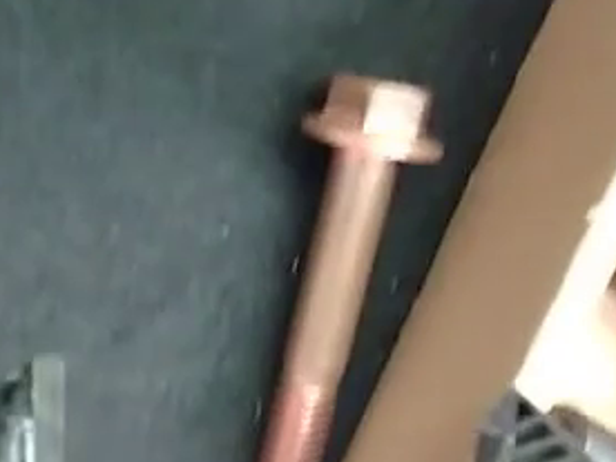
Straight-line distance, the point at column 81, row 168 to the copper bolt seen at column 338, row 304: 4.8 centimetres.
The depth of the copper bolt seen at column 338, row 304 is 16.7 centimetres.
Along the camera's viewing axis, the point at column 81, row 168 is 16.0 centimetres out.
